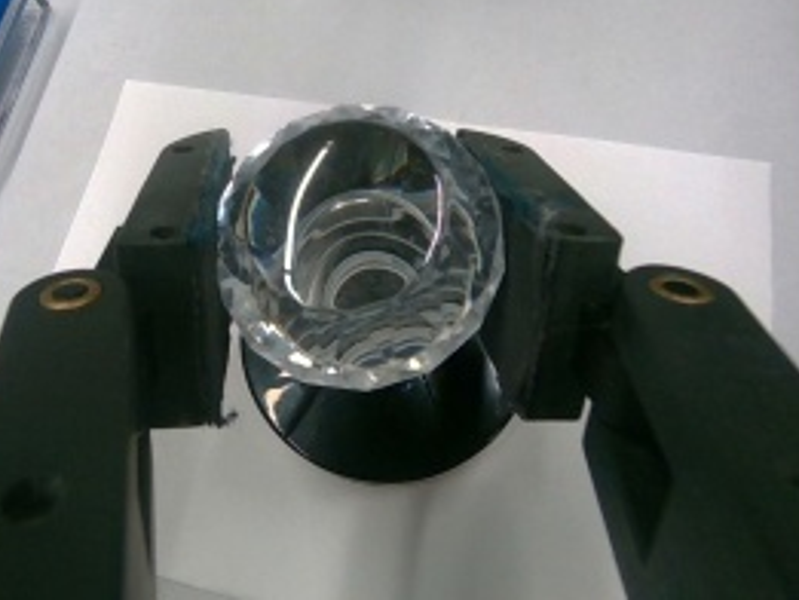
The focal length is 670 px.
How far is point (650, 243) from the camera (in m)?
0.135
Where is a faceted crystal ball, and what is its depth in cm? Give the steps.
Pixel: (359, 231)
Opposite edges: (361, 108), (361, 390)
Size in pixels = 390 - 108 = 282 px
Actual size: about 3.5 cm
Distance = focal length * actual size / size in pixels = 670 * 3.5 / 282 = 8.3 cm
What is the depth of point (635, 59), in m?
0.151
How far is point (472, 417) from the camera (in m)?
0.105
